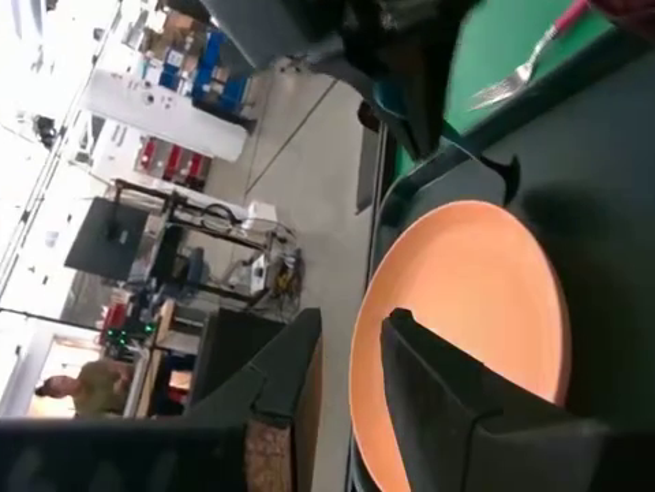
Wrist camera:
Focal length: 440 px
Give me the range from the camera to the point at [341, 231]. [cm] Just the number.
270.8
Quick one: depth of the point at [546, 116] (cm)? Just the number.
38.4
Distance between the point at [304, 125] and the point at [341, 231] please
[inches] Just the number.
64.8
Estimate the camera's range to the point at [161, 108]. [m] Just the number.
5.323
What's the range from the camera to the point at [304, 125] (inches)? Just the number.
156.8
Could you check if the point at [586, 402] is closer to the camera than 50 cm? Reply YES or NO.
YES.
